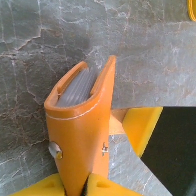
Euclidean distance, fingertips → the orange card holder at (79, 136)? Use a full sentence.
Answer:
The straight-line distance between the gripper tips and the orange card holder at (79, 136) is 35mm.
